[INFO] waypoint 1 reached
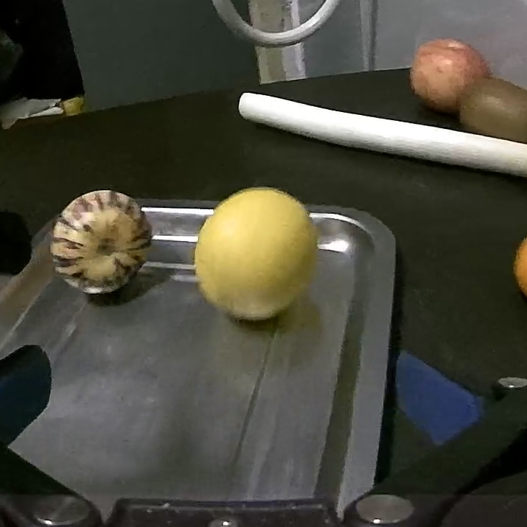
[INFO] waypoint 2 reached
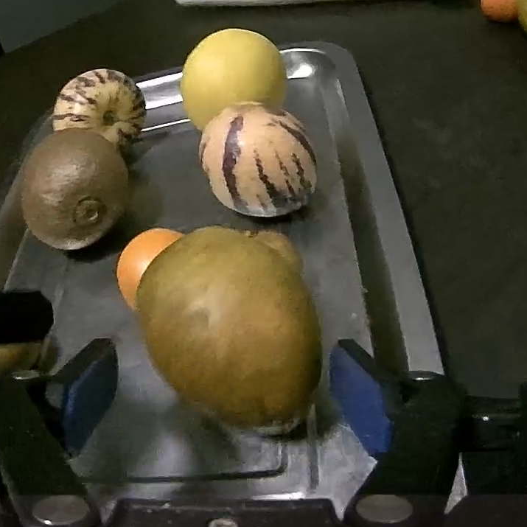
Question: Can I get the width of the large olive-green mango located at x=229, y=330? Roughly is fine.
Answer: 48 millimeters

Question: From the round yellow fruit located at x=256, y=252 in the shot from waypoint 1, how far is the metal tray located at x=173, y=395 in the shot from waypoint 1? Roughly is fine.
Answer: 71 millimeters

